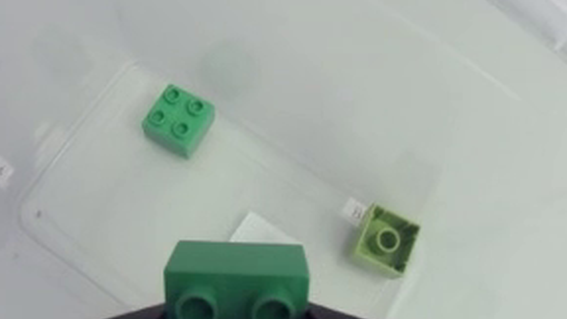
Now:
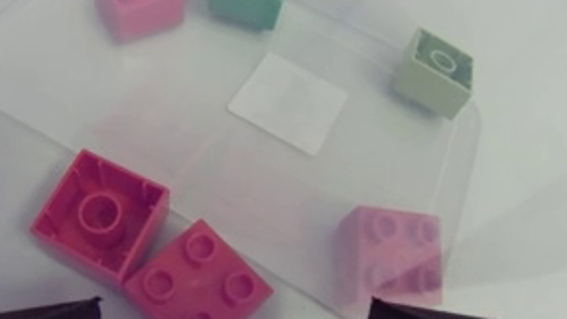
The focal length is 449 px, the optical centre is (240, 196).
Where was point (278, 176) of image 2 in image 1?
out of view
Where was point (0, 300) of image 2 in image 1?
out of view
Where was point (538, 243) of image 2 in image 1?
out of view
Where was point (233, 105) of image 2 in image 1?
hidden
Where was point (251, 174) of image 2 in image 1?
out of view
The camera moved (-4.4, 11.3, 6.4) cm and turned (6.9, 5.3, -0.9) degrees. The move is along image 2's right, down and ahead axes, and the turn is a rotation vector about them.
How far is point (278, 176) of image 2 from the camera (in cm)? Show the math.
In image 1: out of view, so can't triangulate
Estimated depth: about 16.9 cm
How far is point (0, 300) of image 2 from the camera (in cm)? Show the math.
In image 1: out of view, so can't triangulate
Estimated depth: about 13.1 cm
